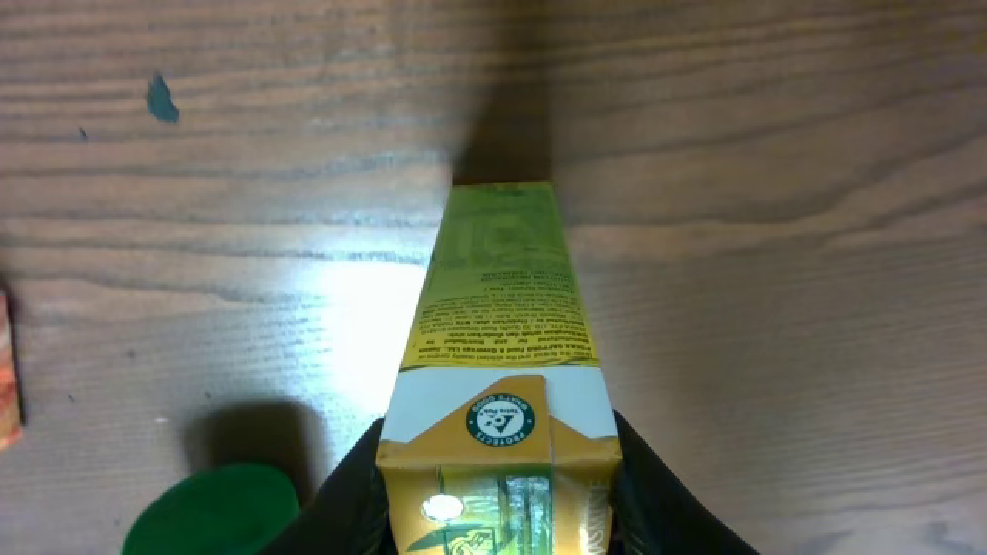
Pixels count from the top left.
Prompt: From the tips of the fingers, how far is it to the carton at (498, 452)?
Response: 2.4 centimetres

